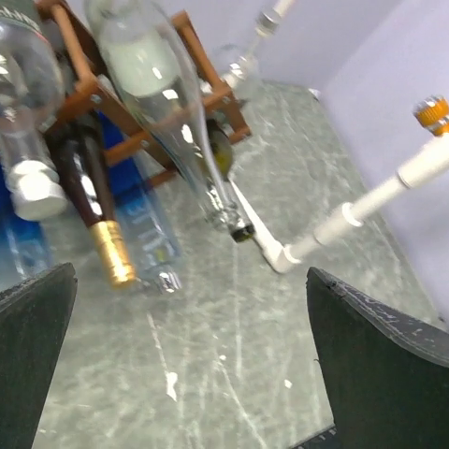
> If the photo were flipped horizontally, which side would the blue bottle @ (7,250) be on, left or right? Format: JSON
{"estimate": "right"}
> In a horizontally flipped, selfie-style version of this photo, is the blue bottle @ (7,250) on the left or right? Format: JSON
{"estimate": "right"}
